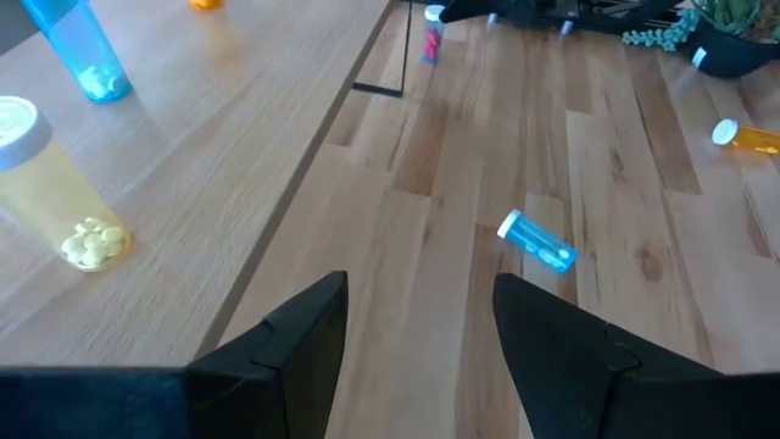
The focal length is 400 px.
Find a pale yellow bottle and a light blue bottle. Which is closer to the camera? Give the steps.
Pale yellow bottle: pixel (55, 205), depth ≈ 12.7 cm
Light blue bottle: pixel (521, 232), depth ≈ 33.2 cm
Comparison: 12.7 < 33.2
Answer: pale yellow bottle
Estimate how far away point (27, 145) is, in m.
0.109
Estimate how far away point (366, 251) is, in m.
0.333
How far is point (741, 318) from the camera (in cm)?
31.3
